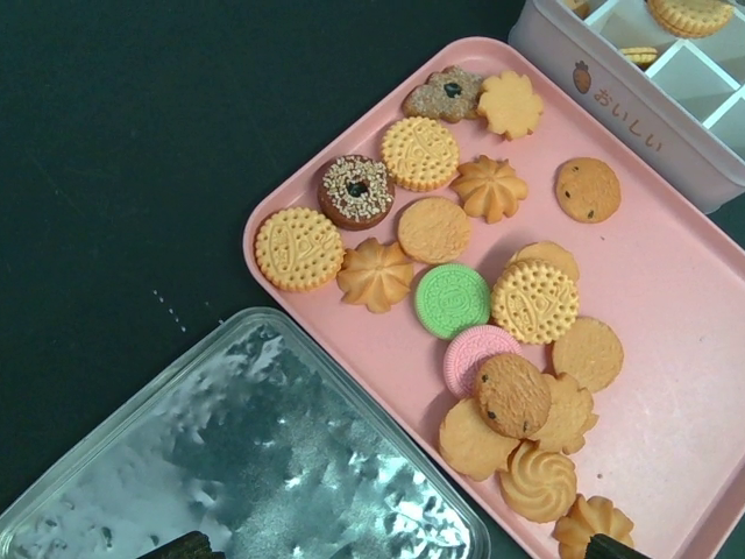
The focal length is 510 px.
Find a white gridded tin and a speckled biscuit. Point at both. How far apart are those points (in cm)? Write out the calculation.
White gridded tin: at (718, 113), depth ≈ 28.3 cm
Speckled biscuit: at (512, 395), depth ≈ 25.9 cm
Difference in the image plane ≈ 19.6 cm
Depth difference = 28.3 − 25.9 = 2.4 cm
Distance = √(difference in the image plane² + depth difference²) = √(19.6² + 2.4²) = 19.7 cm
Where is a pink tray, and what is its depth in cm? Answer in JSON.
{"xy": [708, 402], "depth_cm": 29.2}
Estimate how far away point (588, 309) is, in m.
0.30
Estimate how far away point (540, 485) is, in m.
0.26
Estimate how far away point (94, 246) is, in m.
0.28
